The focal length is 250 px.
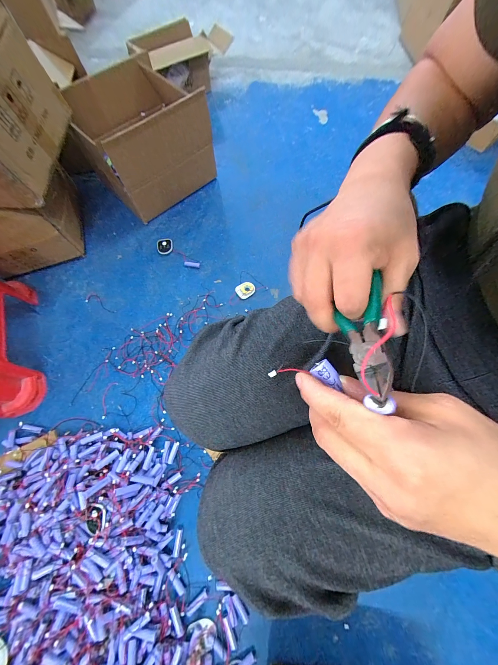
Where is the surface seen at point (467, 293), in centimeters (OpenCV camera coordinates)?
(20.2, -3.6, 22.9)

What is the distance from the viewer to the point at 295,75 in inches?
48.04

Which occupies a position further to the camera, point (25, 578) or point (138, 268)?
point (138, 268)

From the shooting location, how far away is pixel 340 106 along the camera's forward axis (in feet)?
3.66

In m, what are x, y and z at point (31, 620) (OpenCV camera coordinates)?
(-0.421, 0.557, 0.482)

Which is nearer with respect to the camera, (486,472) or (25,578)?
(486,472)

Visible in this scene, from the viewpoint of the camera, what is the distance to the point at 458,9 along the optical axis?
0.20m

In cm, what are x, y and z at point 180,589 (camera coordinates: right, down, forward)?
(-14.5, 54.2, 52.6)

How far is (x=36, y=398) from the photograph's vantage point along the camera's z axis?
0.66 metres

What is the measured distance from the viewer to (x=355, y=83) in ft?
3.90

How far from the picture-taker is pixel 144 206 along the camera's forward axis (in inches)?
33.24

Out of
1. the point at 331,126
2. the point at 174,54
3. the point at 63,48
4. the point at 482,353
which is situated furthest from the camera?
the point at 331,126

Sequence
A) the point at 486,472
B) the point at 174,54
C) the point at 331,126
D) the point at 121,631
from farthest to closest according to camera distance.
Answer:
the point at 331,126
the point at 174,54
the point at 121,631
the point at 486,472

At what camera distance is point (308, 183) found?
946mm

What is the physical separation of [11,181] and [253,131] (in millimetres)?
900

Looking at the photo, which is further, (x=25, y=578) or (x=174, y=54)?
(x=174, y=54)

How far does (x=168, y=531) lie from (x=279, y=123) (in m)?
1.46

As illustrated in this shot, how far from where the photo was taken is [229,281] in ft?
2.61

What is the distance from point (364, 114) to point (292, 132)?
0.34 m

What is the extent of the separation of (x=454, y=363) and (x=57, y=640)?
31.50 inches

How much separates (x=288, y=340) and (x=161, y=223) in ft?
2.68

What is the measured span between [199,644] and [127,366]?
0.61 metres

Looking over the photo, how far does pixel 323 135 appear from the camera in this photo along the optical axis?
1052 mm
